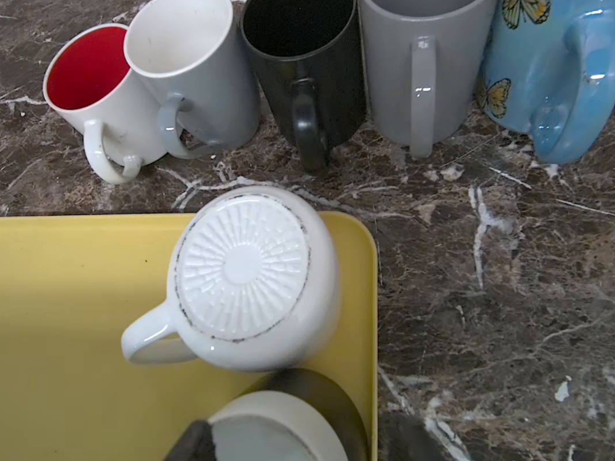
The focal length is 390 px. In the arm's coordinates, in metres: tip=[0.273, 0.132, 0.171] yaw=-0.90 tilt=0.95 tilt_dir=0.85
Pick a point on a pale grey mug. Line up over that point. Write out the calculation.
Pale grey mug: pixel (212, 80)
Going straight down, the gripper lands at: (360, 430)
Gap right in the picture ~ -0.078 m
Gap up in the picture ~ 0.197 m
Picture right, in the arm's axes = (cos(yaw), sin(yaw)) = (cos(-0.90), sin(-0.90)) = (0.622, -0.783)
Picture up, in the arm's axes = (-sin(yaw), cos(yaw)) = (0.783, 0.622)
Move = gap right * picture right + gap up * picture up = -0.078 * (0.622, -0.783) + 0.197 * (0.783, 0.622) = (0.106, 0.184) m
Target = tip + move = (0.273, 0.132) + (0.106, 0.184) = (0.379, 0.316) m
Distance to move = sqrt(0.106**2 + 0.184**2) = 0.212 m
Lined up already (within 0.02 m)? 0.212 >= 0.02, so no
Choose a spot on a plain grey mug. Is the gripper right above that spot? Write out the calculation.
Plain grey mug: pixel (426, 56)
Going straight down, the gripper lands at: (360, 430)
Gap right in the picture ~ 0.057 m
Gap up in the picture ~ 0.170 m
Picture right, in the arm's axes = (cos(yaw), sin(yaw)) = (cos(-0.90), sin(-0.90)) = (0.622, -0.783)
Picture up, in the arm's axes = (-sin(yaw), cos(yaw)) = (0.783, 0.622)
Move = gap right * picture right + gap up * picture up = 0.057 * (0.622, -0.783) + 0.170 * (0.783, 0.622) = (0.169, 0.061) m
Target = tip + move = (0.273, 0.132) + (0.169, 0.061) = (0.442, 0.193) m
Distance to move = sqrt(0.169**2 + 0.061**2) = 0.180 m
Lined up (within 0.02 m)? 0.180 >= 0.02, so no
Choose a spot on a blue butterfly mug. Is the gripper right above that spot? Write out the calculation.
Blue butterfly mug: pixel (581, 56)
Going straight down, the gripper lands at: (360, 430)
Gap right in the picture ~ 0.130 m
Gap up in the picture ~ 0.156 m
Picture right, in the arm's axes = (cos(yaw), sin(yaw)) = (cos(-0.90), sin(-0.90)) = (0.622, -0.783)
Picture up, in the arm's axes = (-sin(yaw), cos(yaw)) = (0.783, 0.622)
Move = gap right * picture right + gap up * picture up = 0.130 * (0.622, -0.783) + 0.156 * (0.783, 0.622) = (0.203, -0.005) m
Target = tip + move = (0.273, 0.132) + (0.203, -0.005) = (0.476, 0.127) m
Distance to move = sqrt(0.203**2 + (-0.005)**2) = 0.203 m
Lined up (within 0.02 m)? 0.203 >= 0.02, so no
